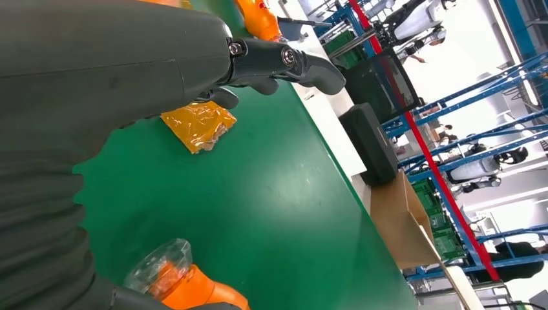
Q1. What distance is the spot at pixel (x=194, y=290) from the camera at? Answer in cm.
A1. Close to 24.3 cm.

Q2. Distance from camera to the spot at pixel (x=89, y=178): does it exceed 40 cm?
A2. no

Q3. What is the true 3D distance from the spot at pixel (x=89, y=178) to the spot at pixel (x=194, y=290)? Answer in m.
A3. That's roughly 0.143 m.

